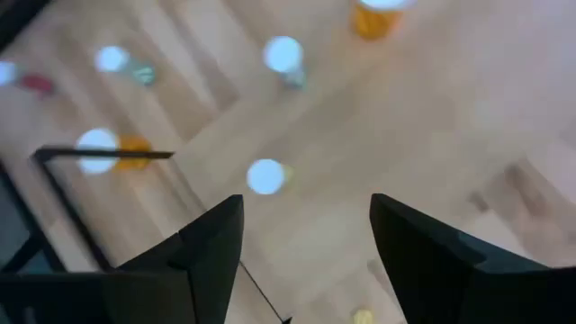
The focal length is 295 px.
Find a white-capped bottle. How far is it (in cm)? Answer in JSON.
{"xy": [265, 176], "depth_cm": 21.4}
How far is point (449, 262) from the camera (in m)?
0.065
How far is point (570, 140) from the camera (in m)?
0.269
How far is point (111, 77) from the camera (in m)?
0.367
